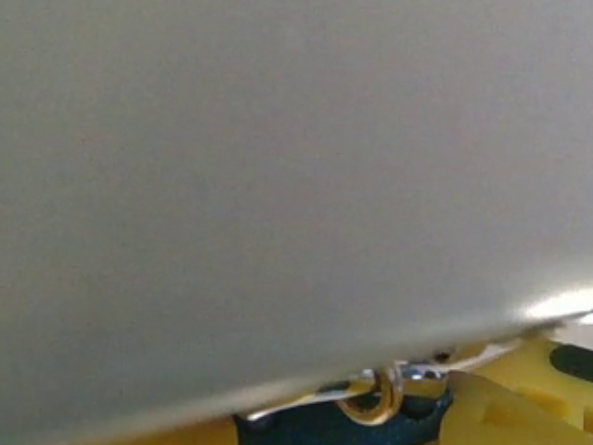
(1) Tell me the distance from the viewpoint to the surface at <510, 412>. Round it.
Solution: 8 centimeters.
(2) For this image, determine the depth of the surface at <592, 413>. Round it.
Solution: That's 13 centimeters.
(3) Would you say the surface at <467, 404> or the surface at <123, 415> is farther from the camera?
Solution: It's the surface at <467, 404>.
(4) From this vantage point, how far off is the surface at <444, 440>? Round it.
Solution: 8 centimeters, roughly.
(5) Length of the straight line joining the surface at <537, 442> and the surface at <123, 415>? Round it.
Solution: My estimate is 4 centimeters.
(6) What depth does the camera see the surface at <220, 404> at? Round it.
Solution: The surface at <220, 404> sits about 7 centimeters away.
